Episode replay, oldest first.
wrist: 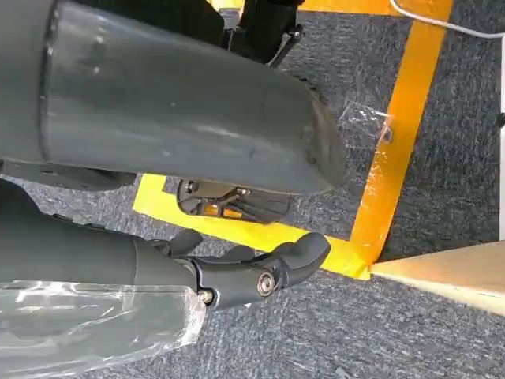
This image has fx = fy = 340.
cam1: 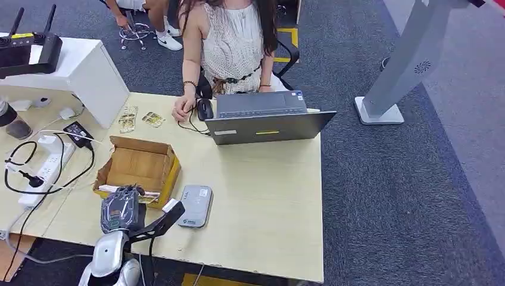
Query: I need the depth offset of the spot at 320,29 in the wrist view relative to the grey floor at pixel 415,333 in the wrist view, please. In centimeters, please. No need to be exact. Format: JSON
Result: {"estimate_cm": 14}
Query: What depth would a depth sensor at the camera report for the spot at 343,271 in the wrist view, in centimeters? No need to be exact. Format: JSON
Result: {"estimate_cm": 61}
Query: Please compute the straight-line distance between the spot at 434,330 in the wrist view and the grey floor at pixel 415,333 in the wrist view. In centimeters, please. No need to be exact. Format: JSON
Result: {"estimate_cm": 3}
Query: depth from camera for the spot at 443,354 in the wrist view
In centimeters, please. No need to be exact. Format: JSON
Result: {"estimate_cm": 54}
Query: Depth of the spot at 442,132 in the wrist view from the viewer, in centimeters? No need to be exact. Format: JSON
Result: {"estimate_cm": 61}
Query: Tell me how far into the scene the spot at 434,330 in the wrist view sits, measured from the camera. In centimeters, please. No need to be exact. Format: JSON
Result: {"estimate_cm": 55}
